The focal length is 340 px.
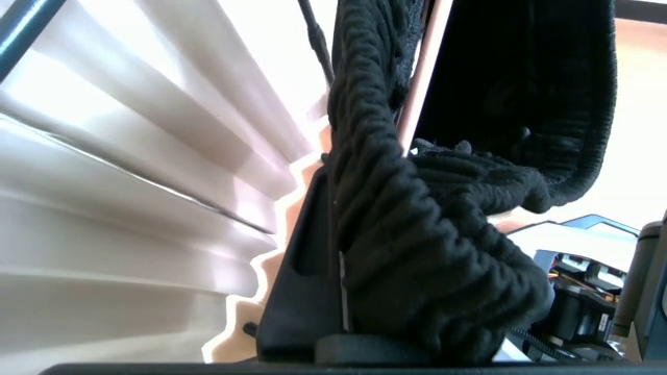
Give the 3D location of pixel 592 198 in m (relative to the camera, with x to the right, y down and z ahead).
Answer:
(0.919, 0.029, 1.185)

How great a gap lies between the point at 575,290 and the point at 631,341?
0.654m

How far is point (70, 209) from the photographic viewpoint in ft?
1.881

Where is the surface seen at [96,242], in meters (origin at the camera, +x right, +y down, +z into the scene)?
(-0.449, 0.099, 0.645)

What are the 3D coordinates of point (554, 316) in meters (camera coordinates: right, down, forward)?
(0.606, 0.341, 0.912)

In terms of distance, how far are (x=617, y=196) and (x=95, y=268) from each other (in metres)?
1.552

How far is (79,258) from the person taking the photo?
2.045 ft

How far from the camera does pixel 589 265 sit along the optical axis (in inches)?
36.97

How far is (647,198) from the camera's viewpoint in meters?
1.147

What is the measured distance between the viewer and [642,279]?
0.419 meters

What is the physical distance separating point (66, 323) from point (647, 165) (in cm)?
173.7

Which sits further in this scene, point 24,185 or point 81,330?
point 81,330

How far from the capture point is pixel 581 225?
94.0 cm

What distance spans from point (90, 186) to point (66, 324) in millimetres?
281

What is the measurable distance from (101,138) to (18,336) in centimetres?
36.2

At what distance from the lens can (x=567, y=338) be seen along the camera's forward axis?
0.884m

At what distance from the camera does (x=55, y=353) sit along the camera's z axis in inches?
25.43

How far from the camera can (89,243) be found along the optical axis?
63.1 centimetres

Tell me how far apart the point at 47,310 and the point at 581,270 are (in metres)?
1.260
